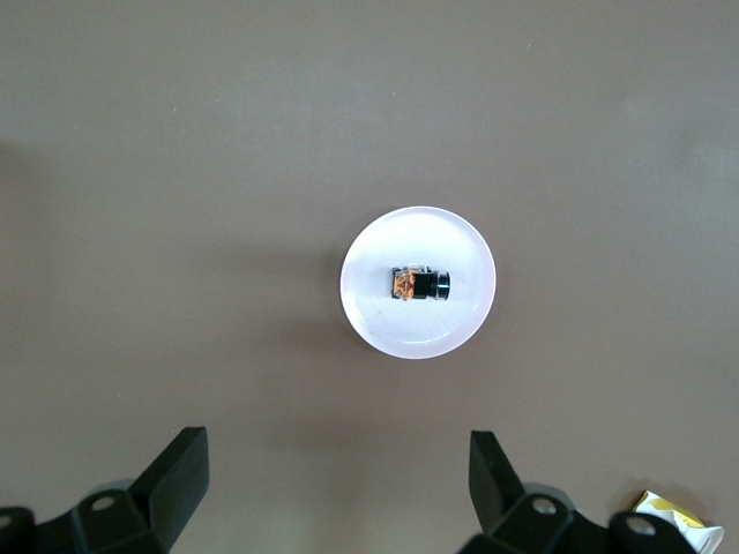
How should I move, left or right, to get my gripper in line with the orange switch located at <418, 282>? Right.
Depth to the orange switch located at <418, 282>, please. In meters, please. 0.518 meters.
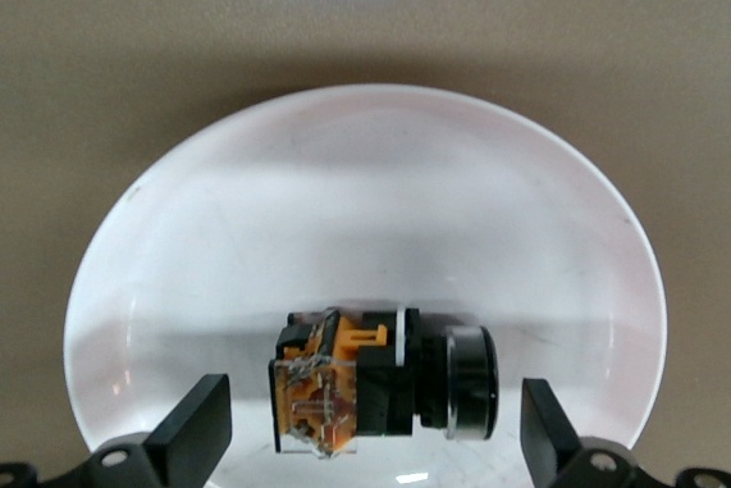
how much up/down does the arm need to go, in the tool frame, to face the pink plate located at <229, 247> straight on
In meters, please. Up 0.049 meters.
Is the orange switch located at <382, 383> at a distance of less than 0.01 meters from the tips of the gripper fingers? Nope.
